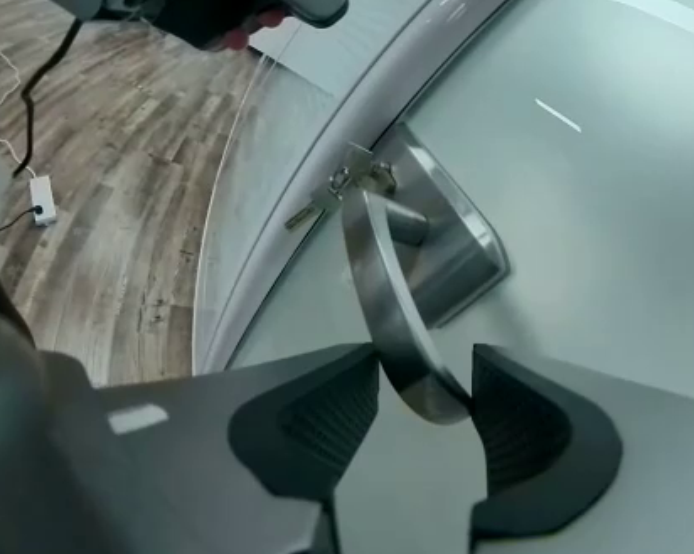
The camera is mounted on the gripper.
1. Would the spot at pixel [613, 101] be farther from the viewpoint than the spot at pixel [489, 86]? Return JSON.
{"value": false}
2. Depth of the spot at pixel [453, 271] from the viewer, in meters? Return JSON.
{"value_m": 0.148}
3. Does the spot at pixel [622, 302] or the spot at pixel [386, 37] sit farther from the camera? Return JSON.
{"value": "spot at pixel [386, 37]"}
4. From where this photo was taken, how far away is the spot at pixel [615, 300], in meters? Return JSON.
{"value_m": 0.078}
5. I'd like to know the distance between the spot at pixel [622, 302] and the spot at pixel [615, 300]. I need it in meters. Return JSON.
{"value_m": 0.003}
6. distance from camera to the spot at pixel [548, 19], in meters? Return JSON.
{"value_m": 0.089}
